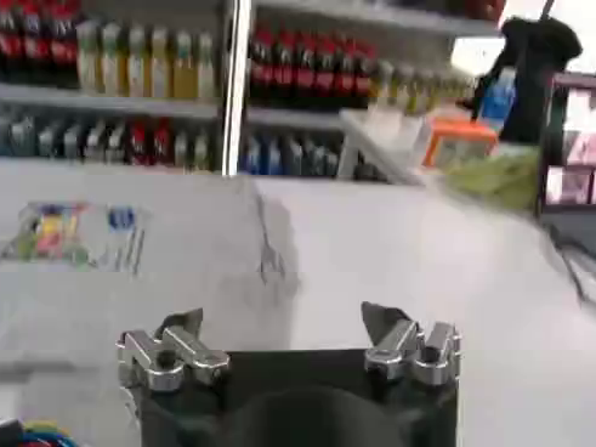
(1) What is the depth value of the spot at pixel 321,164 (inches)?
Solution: 59.2 inches
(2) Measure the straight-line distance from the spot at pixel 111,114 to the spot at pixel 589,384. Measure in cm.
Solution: 156.1 centimeters
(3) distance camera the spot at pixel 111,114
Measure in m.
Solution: 1.470 meters
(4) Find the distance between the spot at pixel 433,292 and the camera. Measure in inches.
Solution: 18.5 inches
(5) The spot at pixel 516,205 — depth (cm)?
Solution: 74.6 centimeters
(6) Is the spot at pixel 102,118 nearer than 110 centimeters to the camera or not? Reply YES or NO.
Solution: NO
